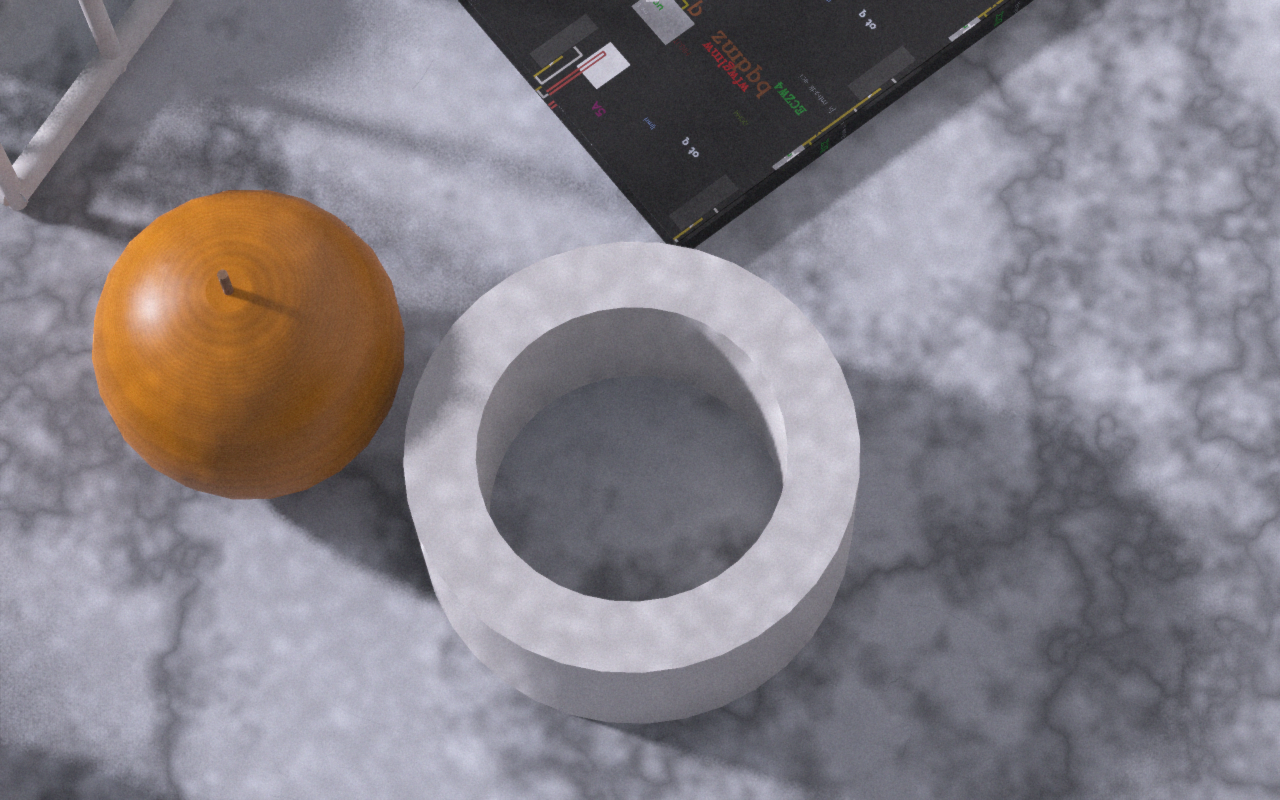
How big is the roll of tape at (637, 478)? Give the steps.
Physical size ≈ 11.9 cm
Opposite edges: (570, 251), (707, 710)
Apparent size = √((707 − 570)² + (710 − 251)²) = 479 px
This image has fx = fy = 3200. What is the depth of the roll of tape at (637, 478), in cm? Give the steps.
Distance = focal length × physical size ÷ apparent size = 3200 × 11.9 ÷ 479 = 79.5 cm
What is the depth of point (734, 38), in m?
0.861
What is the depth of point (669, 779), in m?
0.800
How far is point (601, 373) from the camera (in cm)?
83.3
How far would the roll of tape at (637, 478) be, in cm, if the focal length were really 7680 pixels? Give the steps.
Distance = focal length × physical size ÷ apparent size = 7680 × 11.9 ÷ 479 = 190.8 cm
